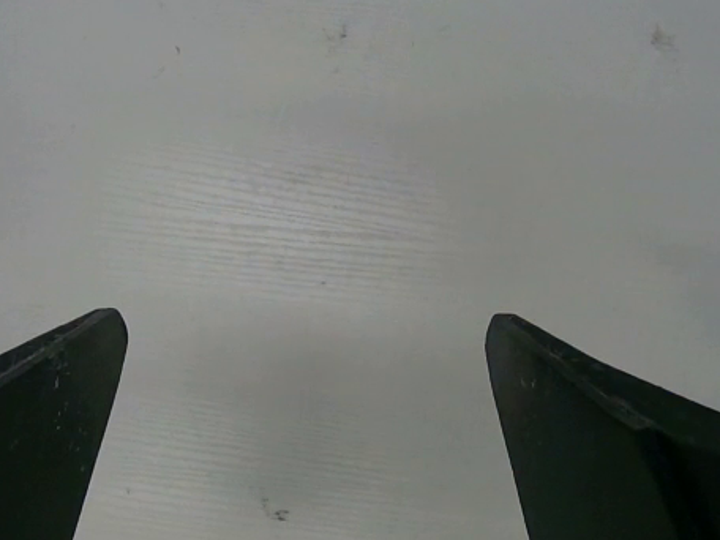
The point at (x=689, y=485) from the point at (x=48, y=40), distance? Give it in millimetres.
Roughly 374 mm
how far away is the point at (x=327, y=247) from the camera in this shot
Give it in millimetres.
Roughly 347 mm
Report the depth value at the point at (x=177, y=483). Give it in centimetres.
Roughly 33.5 cm
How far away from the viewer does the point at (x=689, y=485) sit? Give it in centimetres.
Roughly 7.0 cm
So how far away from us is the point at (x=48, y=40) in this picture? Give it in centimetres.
Roughly 33.5 cm
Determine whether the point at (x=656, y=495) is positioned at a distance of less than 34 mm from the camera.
Nope
